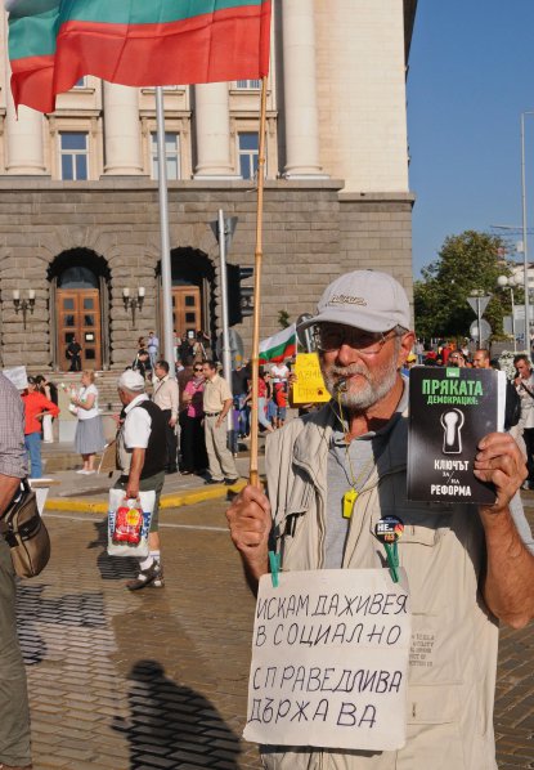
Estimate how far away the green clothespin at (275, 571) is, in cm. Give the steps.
Edge pixels: (273, 551), (276, 587)
Real size ≈ 9.5 cm
Size in the image = √((276 − 273)² + (587 − 551)²) = 36 px
Focal length ≈ 1250 px
Distance = focal length × real size ÷ size in the image = 1250 × 9.5 ÷ 36 = 329.9 cm
